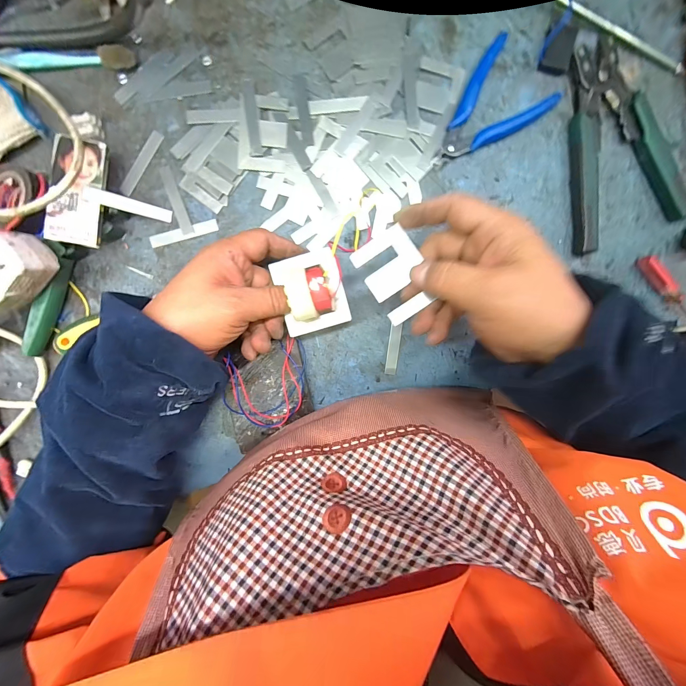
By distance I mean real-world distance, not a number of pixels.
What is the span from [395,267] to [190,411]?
0.679ft

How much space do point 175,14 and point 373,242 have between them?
28.4 cm

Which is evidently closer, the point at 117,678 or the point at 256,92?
the point at 117,678

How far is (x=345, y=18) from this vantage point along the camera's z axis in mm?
279

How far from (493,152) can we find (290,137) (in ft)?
0.64

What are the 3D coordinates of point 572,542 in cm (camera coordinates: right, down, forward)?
(11.1, 9.7, 15.0)

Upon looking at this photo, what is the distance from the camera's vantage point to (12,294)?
25.6 centimetres

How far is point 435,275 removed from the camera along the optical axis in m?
0.21

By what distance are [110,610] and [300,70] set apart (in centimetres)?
43.7

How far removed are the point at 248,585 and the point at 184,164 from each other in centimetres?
33.7

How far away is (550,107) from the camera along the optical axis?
28.3 cm

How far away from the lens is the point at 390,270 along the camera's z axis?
24.1 centimetres

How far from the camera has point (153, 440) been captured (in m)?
0.23

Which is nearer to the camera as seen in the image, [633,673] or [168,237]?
[633,673]

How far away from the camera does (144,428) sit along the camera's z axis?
0.22 metres

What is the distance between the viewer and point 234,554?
0.565ft

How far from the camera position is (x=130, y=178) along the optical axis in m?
0.29

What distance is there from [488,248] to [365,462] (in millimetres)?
168

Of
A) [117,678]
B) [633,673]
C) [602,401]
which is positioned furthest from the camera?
[602,401]

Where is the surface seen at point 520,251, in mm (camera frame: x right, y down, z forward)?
(110, -57, 189)

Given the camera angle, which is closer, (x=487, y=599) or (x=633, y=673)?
(x=633, y=673)

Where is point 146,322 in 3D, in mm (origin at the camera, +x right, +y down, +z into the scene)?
(-132, -14, 208)

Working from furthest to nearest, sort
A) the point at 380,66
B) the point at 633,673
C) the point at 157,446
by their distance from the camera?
1. the point at 380,66
2. the point at 157,446
3. the point at 633,673
